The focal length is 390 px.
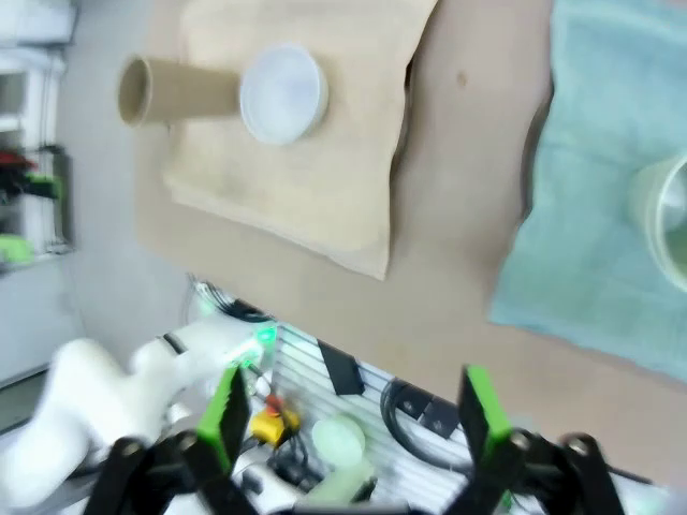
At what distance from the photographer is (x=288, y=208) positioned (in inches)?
19.01

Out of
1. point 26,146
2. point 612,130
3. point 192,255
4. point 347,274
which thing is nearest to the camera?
point 612,130

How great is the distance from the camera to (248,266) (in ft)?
1.866

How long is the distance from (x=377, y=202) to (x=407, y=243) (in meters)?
0.056

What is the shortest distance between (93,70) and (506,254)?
10.619 feet

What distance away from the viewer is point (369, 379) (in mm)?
687

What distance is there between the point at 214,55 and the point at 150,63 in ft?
0.556

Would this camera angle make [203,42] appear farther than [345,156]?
Yes

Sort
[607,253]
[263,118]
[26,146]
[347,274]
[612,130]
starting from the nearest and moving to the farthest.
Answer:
[612,130] → [607,253] → [263,118] → [347,274] → [26,146]

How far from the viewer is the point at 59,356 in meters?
0.569

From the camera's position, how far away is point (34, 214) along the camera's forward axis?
10.032 feet

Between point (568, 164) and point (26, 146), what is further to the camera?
point (26, 146)

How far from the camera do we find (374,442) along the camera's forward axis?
716 millimetres

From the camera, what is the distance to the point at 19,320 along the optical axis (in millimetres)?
3117

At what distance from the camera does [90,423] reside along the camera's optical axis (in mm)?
505

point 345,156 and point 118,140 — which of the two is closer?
point 345,156

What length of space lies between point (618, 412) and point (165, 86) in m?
0.618

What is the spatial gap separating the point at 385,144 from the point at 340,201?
0.086 m

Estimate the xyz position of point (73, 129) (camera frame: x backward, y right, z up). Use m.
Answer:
(-2.685, -2.378, 1.205)

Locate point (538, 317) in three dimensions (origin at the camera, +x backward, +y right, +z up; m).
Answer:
(-0.348, 0.190, -0.049)

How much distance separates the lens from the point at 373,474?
2.355ft

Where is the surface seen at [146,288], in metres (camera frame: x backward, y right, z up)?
(-2.510, -1.399, -0.152)

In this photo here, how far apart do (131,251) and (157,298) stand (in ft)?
1.339
